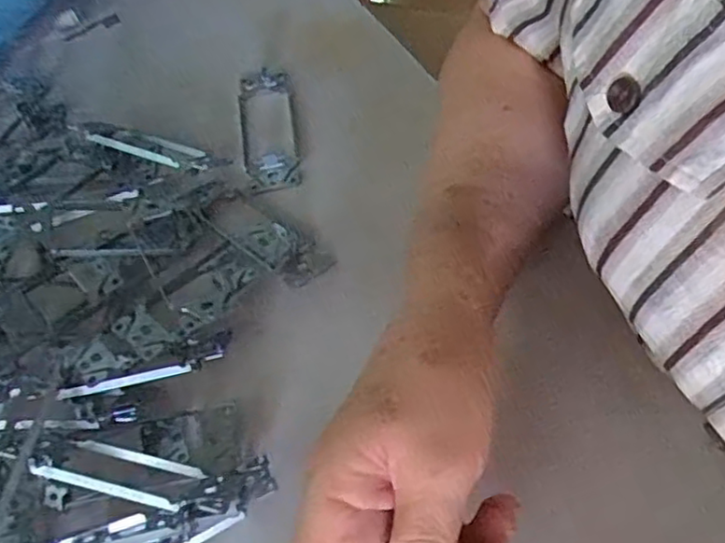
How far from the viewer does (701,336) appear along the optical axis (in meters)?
0.237

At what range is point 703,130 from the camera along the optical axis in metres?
0.219

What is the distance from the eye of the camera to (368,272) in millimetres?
392

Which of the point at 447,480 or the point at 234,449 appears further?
the point at 234,449

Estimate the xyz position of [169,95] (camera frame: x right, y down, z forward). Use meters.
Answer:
(-0.145, -0.133, 0.513)

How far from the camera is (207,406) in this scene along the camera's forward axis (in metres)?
0.354

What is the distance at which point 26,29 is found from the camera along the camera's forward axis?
51.0 centimetres

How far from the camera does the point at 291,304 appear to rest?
1.253 ft

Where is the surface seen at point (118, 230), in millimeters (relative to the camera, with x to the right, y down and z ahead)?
(-145, -24, 407)

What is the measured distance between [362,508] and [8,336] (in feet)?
0.750

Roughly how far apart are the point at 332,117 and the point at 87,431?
25.2cm

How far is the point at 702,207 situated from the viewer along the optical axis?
228mm

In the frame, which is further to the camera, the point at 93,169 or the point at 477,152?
the point at 93,169

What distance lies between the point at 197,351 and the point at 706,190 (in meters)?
0.255

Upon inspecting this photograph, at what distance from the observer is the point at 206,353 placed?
358 millimetres

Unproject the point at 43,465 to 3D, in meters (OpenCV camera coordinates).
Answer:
(-0.143, 0.087, 0.308)

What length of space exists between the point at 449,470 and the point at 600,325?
15.9cm

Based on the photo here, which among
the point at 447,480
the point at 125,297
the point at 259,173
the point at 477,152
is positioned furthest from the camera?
the point at 259,173

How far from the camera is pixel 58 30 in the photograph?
0.526 meters

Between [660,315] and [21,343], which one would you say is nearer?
[660,315]

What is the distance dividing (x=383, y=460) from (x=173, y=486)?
0.134 meters

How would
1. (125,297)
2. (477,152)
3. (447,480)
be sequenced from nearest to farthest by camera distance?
(447,480), (477,152), (125,297)

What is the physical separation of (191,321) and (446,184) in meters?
0.153
